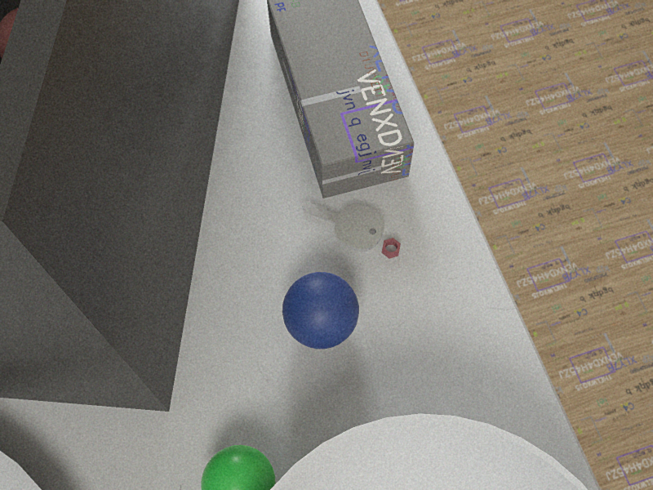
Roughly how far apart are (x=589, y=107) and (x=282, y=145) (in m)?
1.063

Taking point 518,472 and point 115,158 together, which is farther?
point 518,472

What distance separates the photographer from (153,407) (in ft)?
1.295

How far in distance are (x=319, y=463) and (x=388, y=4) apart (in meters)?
1.289

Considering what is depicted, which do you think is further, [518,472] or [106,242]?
[518,472]

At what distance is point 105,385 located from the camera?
35.9 centimetres

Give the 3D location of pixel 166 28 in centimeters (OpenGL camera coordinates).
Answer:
(-7.1, 9.6, -34.3)

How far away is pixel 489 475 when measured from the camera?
35.4 cm

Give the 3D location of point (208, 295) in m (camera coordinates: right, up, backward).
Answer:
(-0.065, -0.028, -0.427)

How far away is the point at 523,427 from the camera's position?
395 millimetres

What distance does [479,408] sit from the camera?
0.399 meters

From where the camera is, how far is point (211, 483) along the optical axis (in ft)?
1.162

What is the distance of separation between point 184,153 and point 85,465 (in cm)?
16.5

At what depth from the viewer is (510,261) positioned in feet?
4.145

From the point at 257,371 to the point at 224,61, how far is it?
196 millimetres

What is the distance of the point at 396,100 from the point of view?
43.3cm

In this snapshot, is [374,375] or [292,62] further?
[292,62]
